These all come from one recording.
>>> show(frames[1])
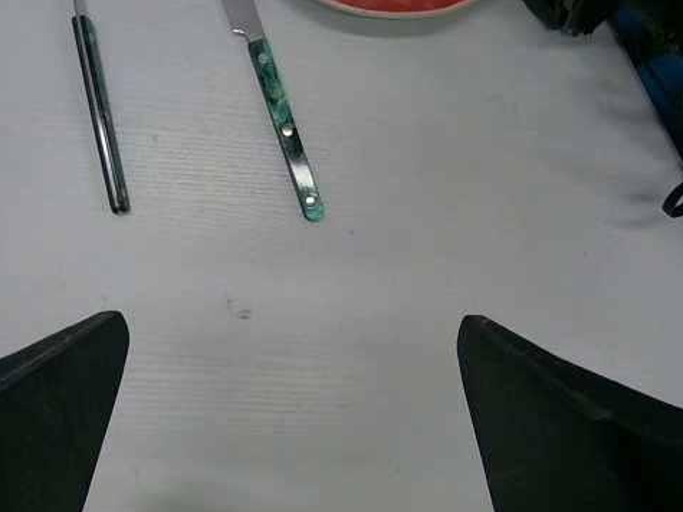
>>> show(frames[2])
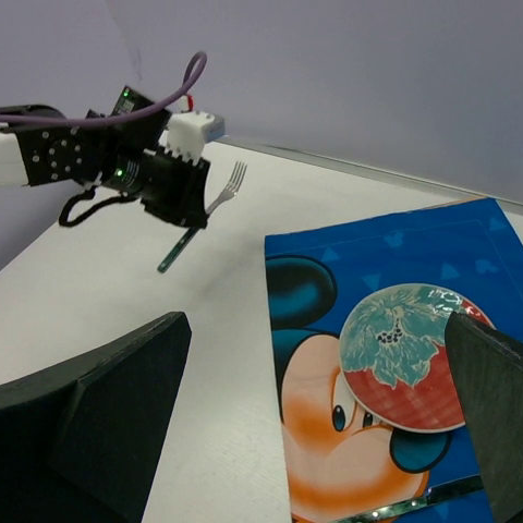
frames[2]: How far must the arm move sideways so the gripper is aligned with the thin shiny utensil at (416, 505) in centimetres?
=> right: 11.3 cm
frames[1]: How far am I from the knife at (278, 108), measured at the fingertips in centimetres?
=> about 22.2 cm
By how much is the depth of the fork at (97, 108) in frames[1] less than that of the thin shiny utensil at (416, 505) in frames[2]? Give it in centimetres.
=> 15.1 cm
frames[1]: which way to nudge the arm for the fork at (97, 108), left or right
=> left
